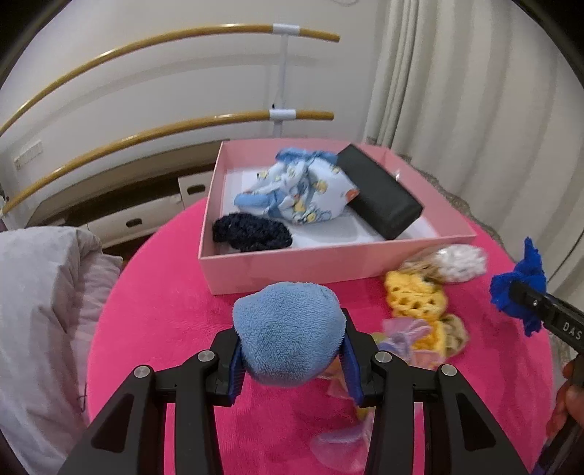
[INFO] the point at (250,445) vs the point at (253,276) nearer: the point at (250,445)
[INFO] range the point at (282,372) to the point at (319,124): 164.8 centimeters
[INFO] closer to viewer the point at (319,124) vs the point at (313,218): the point at (313,218)
